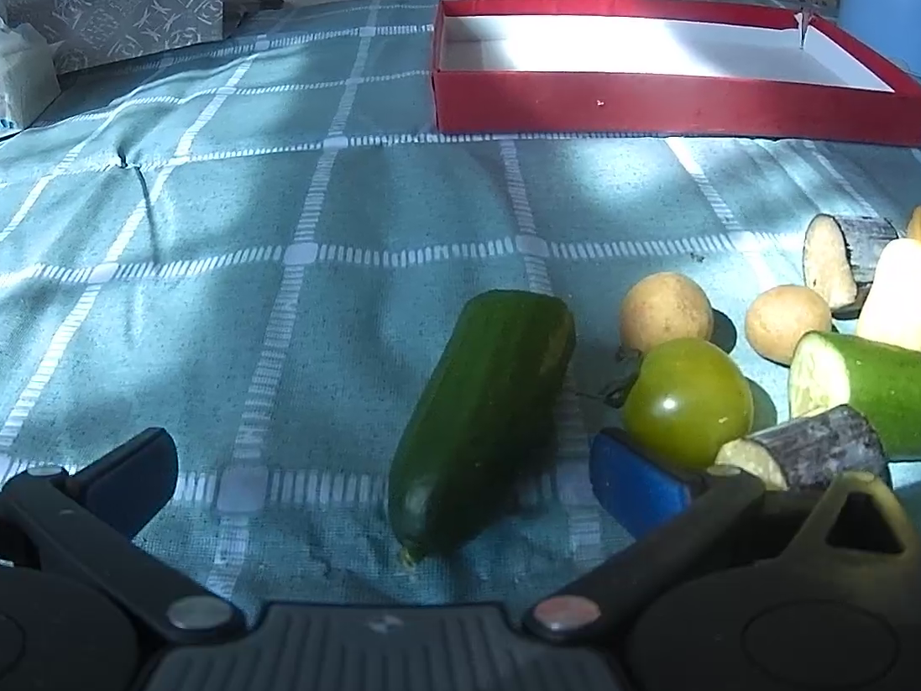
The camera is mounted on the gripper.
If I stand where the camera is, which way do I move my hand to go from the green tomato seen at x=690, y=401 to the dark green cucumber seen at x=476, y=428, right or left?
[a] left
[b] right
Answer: a
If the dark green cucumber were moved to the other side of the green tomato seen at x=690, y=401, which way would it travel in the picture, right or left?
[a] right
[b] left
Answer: a
